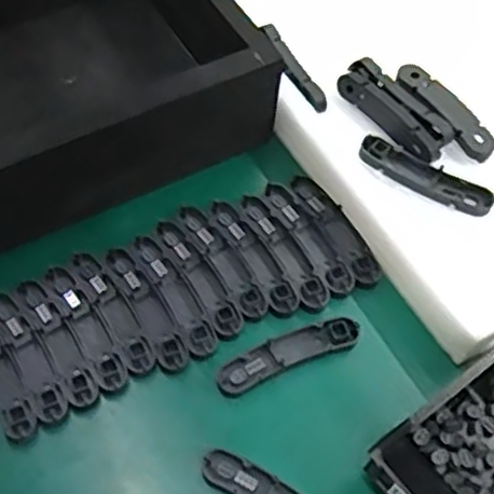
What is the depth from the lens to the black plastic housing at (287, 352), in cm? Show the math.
Edge pixels: (216, 385), (358, 324)
Physical span across the line of sight ~ 12.4 cm
Span in pixels = sqrt((358 - 216)**2 + (385 - 324)**2) = 155 px
Focal length ~ 710 px
Depth = focal length * physical span / span in pixels = 710 * 12.4 / 155 = 56.8 cm
